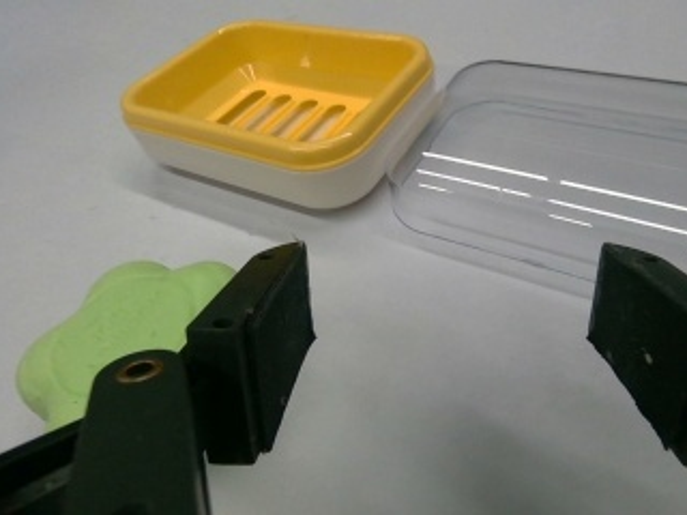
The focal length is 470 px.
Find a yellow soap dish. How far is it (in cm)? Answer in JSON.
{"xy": [286, 108], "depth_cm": 23.5}
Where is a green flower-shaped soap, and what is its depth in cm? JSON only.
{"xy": [144, 301], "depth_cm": 13.0}
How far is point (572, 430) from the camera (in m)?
0.13
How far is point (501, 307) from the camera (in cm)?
15.5
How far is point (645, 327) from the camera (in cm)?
8.1
